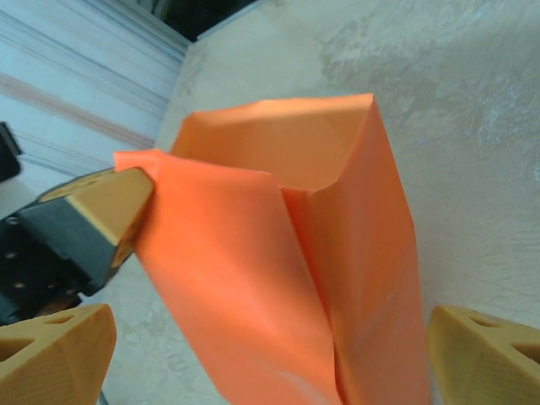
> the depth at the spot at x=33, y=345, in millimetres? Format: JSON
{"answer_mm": 69}
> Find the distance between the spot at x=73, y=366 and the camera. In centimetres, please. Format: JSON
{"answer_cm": 7.8}
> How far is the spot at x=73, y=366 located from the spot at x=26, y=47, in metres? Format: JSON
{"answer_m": 0.733}
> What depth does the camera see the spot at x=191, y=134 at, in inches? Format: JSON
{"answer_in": 7.7}
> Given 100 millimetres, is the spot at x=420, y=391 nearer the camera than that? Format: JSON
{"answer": false}
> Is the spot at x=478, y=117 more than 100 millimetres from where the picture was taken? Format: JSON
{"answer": true}
